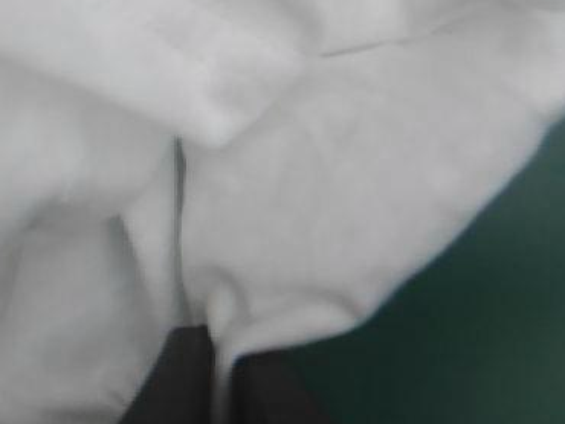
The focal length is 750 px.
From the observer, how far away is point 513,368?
155 mm

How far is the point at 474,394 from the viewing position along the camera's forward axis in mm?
157

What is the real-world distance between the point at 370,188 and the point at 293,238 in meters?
0.014

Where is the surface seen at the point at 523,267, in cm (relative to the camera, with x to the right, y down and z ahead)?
(4.5, 1.0, 15.0)

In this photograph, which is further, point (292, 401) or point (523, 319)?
point (523, 319)

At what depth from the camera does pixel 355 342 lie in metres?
0.155

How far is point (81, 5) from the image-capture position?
0.363ft

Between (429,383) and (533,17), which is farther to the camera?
(429,383)

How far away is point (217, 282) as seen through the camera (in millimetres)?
122

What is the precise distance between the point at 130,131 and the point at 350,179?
36 millimetres

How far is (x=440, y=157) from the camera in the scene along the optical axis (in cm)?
12.2

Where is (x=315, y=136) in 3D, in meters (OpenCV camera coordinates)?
(0.005, -0.012, 0.121)

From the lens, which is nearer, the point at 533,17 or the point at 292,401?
the point at 292,401

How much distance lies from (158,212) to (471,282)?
0.064m

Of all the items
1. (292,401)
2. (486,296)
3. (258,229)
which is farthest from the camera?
(486,296)

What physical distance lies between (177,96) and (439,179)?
0.141 ft

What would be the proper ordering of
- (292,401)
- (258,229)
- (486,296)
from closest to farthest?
(292,401), (258,229), (486,296)

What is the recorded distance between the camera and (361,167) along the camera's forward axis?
121 mm

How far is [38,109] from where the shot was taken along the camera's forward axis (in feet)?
0.376

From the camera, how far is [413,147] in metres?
0.122

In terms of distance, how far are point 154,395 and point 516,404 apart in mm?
89

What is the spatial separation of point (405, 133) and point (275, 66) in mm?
23

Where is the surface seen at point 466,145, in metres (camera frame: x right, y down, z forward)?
(0.029, -0.011, 0.123)
